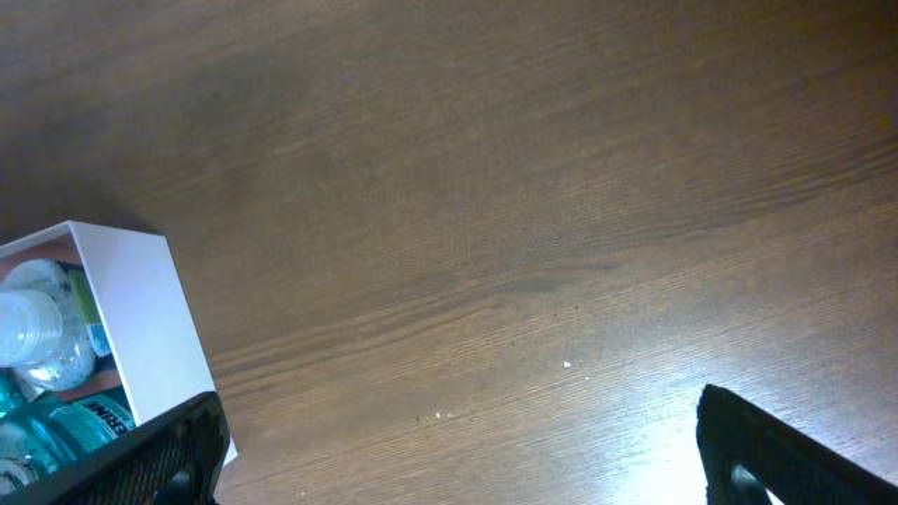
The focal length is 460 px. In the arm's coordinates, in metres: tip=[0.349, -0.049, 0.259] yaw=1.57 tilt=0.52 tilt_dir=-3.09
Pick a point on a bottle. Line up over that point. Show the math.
Bottle: pixel (48, 344)
Going straight down, the gripper lands at: (457, 327)
Error right in the image ~ -0.232 m
Error up in the image ~ -0.005 m
Image right, in the arm's axes = (cos(yaw), sin(yaw)) = (cos(1.57), sin(1.57)) = (0.001, 1.000)
Image up, in the arm's axes = (-sin(yaw), cos(yaw)) = (-1.000, 0.001)
Move = error right * image right + error up * image up = -0.232 * (0.001, 1.000) + (-0.005) * (-1.000, 0.001) = (0.005, -0.232) m
New position = tip + move = (0.349, -0.049) + (0.005, -0.232) = (0.354, -0.281) m
Length of the move = sqrt(0.005**2 + (-0.232)**2) = 0.232 m
Lined up already (within 0.02 m)? 0.232 >= 0.02, so no
